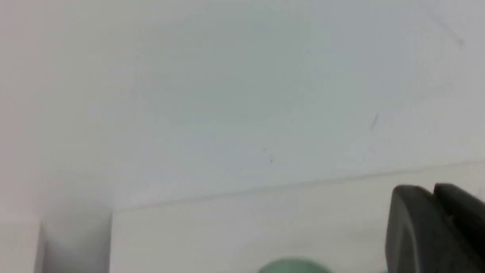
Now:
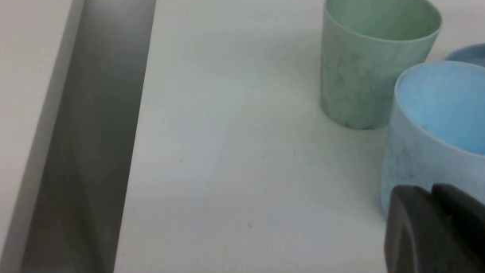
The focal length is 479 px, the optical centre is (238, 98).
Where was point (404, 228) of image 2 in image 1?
on the gripper
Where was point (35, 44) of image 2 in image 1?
out of view
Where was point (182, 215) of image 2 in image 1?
out of view
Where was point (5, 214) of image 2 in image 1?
out of view
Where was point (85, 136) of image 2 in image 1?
out of view
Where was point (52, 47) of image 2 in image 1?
out of view
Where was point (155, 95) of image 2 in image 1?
out of view
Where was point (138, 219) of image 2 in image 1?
out of view
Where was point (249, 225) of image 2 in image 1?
out of view
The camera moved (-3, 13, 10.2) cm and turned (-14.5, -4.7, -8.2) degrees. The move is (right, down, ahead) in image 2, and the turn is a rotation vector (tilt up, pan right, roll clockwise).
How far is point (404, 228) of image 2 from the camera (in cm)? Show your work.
In image 1: it moves with the camera, so can't triangulate
Depth ≈ 9.9 cm
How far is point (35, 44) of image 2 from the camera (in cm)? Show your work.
In image 1: out of view, so can't triangulate
Depth ≈ 46.0 cm
